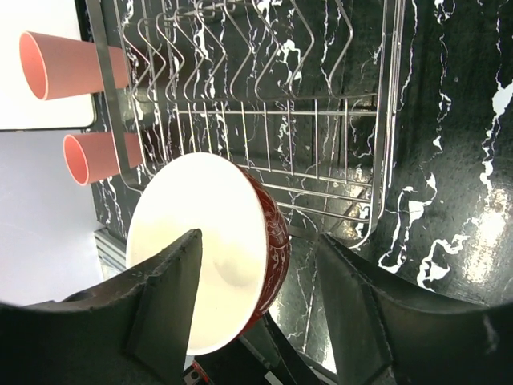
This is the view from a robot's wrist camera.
Prompt: In the camera's view, shifting the gripper which way, right or left, would narrow the sideways gap to the salmon-pink cup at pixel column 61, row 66?
Response: Left

Prompt: To bring the salmon-pink cup within the gripper's grasp, should the gripper travel toward the camera image's left side?
Response: Yes

